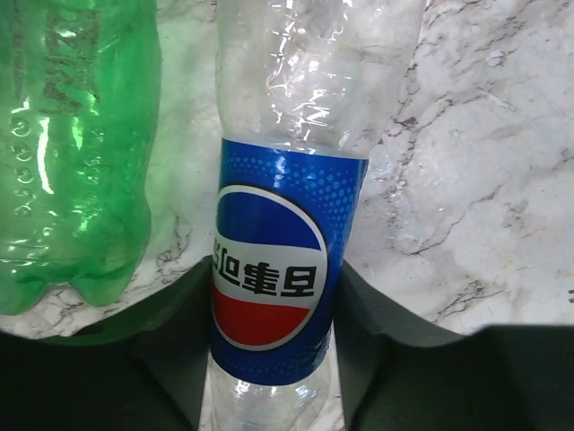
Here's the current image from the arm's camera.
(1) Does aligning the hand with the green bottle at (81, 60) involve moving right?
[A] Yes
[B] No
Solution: [B] No
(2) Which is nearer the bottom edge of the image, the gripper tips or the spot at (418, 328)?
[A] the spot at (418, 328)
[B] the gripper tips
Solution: [A] the spot at (418, 328)
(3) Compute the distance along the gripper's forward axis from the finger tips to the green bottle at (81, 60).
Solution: 1.5 centimeters.
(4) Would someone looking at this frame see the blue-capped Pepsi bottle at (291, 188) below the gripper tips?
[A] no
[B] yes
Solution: [A] no
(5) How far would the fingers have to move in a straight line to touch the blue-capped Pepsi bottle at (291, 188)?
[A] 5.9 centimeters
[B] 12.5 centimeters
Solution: [A] 5.9 centimeters
